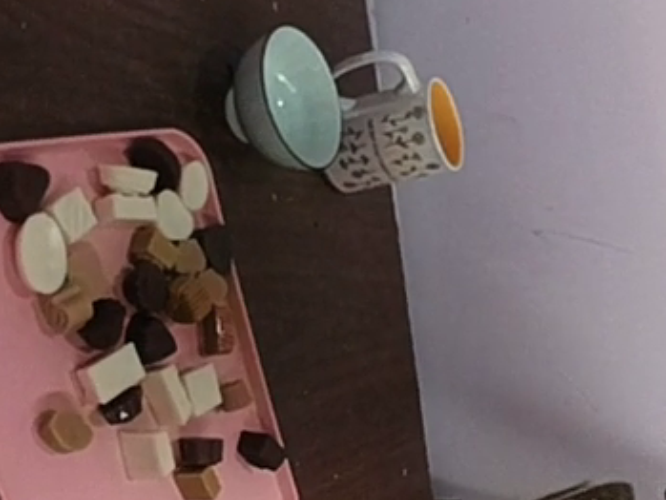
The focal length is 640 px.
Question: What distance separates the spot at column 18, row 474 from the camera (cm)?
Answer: 27.6 cm

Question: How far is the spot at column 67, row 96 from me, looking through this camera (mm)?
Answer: 345 mm

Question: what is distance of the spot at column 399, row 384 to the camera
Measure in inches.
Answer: 26.8 in

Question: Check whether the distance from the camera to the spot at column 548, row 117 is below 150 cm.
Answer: yes

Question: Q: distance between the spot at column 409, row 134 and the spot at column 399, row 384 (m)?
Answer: 0.281 m

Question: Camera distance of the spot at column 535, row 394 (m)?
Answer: 0.724 m

